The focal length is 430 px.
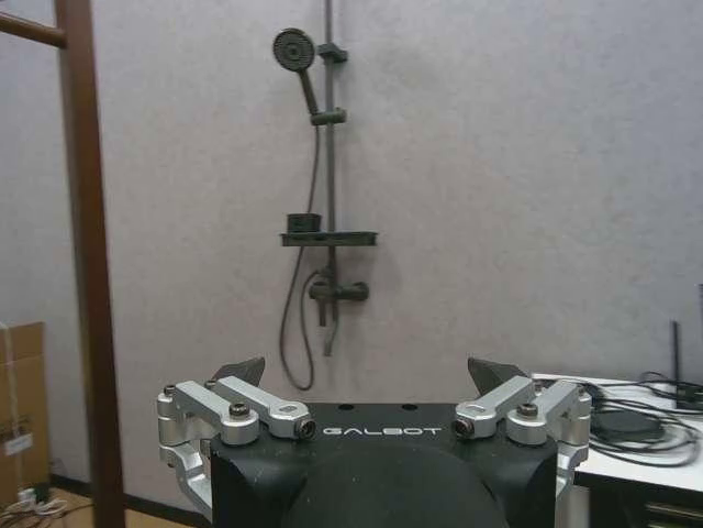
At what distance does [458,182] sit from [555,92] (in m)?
0.328

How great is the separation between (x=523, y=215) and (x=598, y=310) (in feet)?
1.028

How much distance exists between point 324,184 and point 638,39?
0.895 m

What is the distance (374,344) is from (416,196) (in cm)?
47.2

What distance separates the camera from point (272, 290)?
1459mm

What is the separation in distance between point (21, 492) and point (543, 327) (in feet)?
7.208

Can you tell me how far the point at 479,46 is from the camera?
3.855 ft

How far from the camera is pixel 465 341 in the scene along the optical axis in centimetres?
124.2

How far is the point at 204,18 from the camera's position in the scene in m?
1.503

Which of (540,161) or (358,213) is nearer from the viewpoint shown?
(540,161)

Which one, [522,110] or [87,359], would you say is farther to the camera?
[522,110]

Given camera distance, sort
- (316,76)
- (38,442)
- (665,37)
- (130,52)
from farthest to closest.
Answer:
(38,442)
(130,52)
(316,76)
(665,37)

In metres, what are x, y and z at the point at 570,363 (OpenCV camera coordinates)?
(0.597, 0.259, 1.145)

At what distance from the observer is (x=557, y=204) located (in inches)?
44.60

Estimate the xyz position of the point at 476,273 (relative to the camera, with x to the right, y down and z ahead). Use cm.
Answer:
(36.5, 1.9, 121.8)

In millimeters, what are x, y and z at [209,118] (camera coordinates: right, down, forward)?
(-488, -525, 1520)

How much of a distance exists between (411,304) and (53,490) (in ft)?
6.378

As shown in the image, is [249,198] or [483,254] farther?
[249,198]

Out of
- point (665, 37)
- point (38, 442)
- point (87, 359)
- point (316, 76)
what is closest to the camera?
point (87, 359)

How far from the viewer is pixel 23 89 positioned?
6.281 feet

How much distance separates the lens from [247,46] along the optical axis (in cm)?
144.1

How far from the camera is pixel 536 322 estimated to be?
116.9 cm

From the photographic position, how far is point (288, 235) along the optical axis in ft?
4.165
